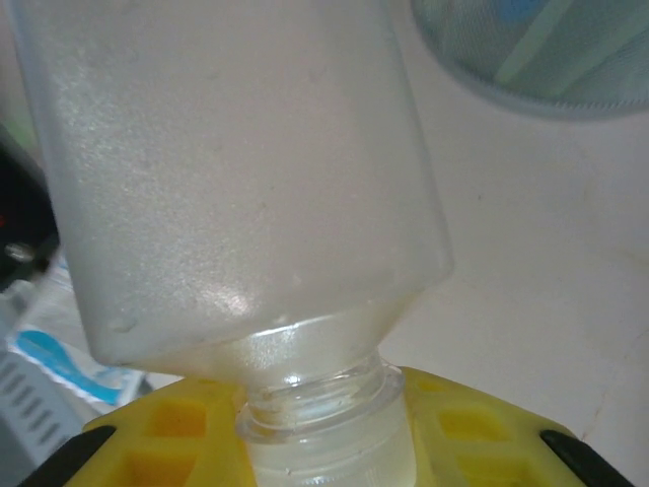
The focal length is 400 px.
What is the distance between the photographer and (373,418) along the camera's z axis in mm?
65

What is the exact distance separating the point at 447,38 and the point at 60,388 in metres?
0.338

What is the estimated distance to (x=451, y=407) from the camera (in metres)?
0.071

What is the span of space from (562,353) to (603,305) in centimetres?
3.6

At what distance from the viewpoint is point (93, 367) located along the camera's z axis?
0.253 meters

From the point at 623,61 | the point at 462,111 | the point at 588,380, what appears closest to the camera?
the point at 623,61

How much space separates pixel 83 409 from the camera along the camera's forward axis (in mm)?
263

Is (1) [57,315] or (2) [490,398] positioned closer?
(2) [490,398]

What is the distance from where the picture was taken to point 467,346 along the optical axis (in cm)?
23.1

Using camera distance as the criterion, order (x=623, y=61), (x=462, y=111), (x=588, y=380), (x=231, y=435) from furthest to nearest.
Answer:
(x=462, y=111), (x=588, y=380), (x=623, y=61), (x=231, y=435)

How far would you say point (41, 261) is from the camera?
27.8cm

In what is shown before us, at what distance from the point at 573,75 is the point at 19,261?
0.362m

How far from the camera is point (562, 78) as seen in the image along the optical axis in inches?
8.15

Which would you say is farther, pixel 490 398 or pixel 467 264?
pixel 467 264

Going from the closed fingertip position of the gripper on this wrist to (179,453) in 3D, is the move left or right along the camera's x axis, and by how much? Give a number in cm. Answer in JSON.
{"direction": "left", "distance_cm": 2.3}

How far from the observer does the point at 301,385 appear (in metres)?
0.066

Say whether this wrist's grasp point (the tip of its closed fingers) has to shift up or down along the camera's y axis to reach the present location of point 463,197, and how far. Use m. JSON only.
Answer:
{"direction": "up", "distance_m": 0.062}

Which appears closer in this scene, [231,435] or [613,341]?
[231,435]

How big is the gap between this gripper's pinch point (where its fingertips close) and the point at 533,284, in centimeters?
18.5

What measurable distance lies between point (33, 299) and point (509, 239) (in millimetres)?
316

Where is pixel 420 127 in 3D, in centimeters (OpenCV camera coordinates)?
(6.3, -7.5, 25.5)

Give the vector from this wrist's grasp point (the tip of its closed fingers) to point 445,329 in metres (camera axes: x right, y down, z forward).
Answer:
(0.071, 0.017, 0.141)

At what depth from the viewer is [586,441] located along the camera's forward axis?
0.213 m

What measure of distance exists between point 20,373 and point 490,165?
0.346 meters

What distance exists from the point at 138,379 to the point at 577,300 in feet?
0.888

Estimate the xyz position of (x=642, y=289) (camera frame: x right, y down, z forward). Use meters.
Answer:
(0.181, 0.026, 0.223)

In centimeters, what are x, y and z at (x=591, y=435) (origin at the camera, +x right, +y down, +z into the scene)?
(14.6, 10.4, 21.3)
